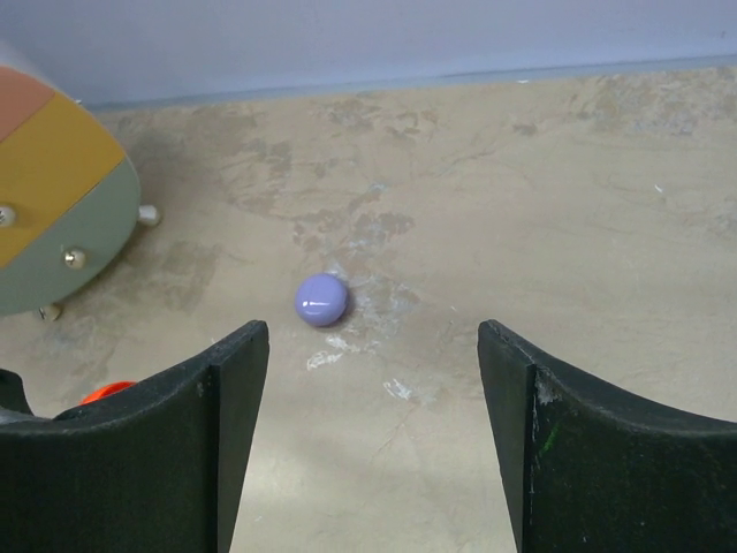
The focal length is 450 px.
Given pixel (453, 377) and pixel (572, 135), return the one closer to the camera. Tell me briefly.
Weighing pixel (453, 377) against pixel (572, 135) for camera distance, the nearer is pixel (453, 377).
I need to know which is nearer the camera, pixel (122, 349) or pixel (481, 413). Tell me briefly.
Of the two, pixel (122, 349) and pixel (481, 413), the one nearest the camera is pixel (481, 413).
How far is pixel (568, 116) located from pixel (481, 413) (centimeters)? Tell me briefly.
The direct distance between pixel (568, 116) and pixel (481, 413) works out to 30.4 cm.
